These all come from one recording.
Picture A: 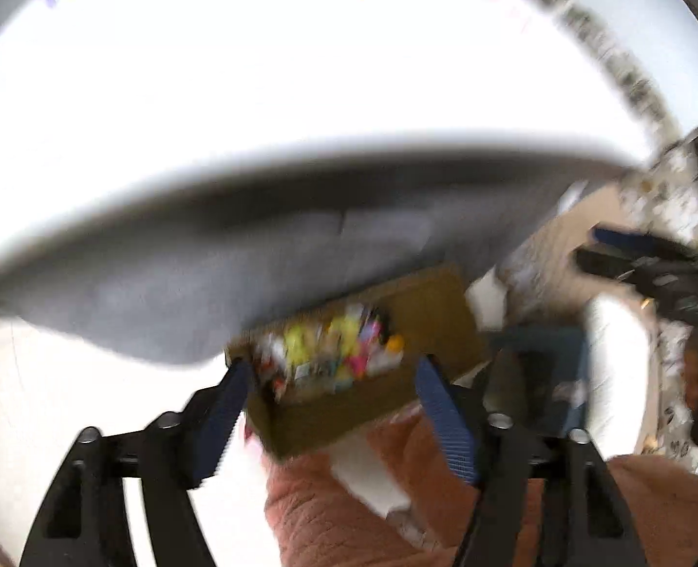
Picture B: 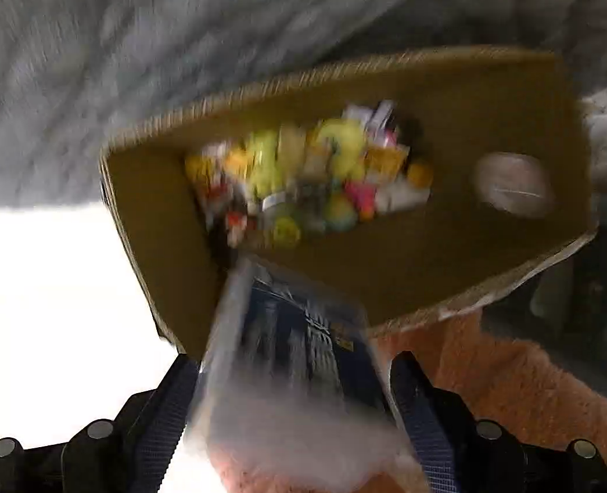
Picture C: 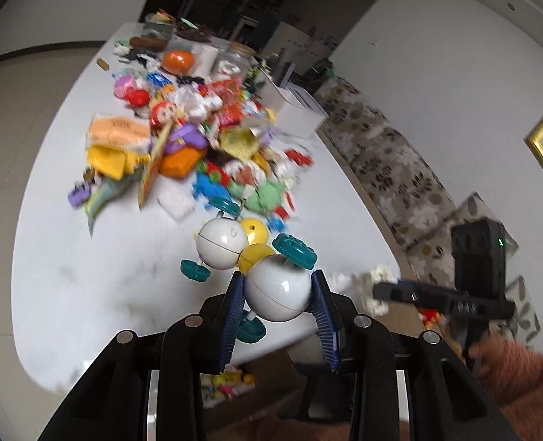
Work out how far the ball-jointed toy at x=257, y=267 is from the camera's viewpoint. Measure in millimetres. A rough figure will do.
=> Maybe 117 millimetres.
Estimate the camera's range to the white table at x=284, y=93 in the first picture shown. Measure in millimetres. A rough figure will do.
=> Around 72 millimetres.
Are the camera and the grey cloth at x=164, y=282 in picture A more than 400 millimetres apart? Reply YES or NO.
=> NO
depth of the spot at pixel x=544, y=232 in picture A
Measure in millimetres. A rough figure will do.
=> Roughly 730 millimetres from the viewpoint.
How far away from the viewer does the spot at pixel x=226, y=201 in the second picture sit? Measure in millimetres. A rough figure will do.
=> Estimated at 506 millimetres.
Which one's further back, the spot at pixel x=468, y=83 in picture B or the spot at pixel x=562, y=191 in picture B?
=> Looks like the spot at pixel x=468, y=83 in picture B.
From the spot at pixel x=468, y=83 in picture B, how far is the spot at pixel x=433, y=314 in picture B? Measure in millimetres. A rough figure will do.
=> Straight line: 304 millimetres.
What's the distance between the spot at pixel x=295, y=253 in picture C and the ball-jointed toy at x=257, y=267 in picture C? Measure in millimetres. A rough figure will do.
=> They're about 23 millimetres apart.
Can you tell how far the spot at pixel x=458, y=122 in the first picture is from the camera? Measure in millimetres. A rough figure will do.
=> Estimated at 88 millimetres.
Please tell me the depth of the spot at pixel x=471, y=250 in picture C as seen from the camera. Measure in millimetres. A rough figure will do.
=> The spot at pixel x=471, y=250 in picture C sits about 184 millimetres away.
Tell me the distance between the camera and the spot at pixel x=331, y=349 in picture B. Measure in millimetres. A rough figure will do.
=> Around 111 millimetres.
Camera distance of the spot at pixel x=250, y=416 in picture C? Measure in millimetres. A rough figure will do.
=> Around 469 millimetres.
